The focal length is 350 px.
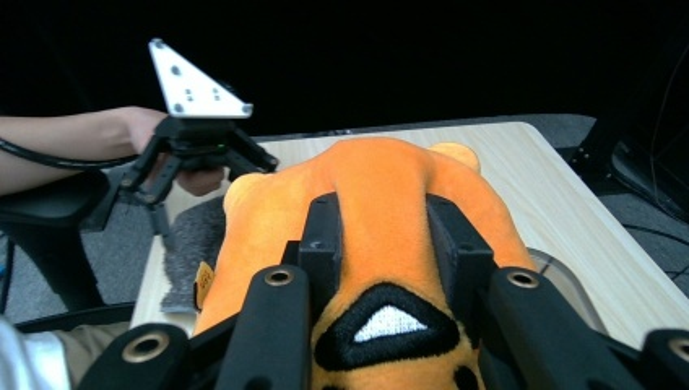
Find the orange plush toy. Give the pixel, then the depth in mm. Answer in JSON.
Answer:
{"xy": [382, 220], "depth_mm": 92}

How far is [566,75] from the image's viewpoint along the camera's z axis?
1.328m

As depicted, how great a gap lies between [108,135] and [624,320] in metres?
0.594

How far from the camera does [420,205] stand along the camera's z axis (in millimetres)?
97

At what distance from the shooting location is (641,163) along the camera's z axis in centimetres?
142.6

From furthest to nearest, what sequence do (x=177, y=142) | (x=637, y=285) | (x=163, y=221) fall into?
(x=637, y=285) > (x=177, y=142) > (x=163, y=221)

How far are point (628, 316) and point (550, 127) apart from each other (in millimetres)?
1555

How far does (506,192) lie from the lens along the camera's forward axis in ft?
1.653

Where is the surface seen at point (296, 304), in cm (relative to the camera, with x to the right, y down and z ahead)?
(-0.9, 2.0, 6.4)

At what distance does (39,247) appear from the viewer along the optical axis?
0.486m

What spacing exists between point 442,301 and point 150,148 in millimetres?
310

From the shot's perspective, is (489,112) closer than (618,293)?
No

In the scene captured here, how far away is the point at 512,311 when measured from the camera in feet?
0.202

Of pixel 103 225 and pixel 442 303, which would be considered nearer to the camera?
pixel 442 303

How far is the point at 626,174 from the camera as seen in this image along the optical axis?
1458mm

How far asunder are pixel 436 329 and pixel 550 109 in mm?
1620

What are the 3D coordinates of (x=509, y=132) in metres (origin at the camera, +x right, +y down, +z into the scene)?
(0.284, -0.108, 0.605)

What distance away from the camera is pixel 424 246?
8.9 cm
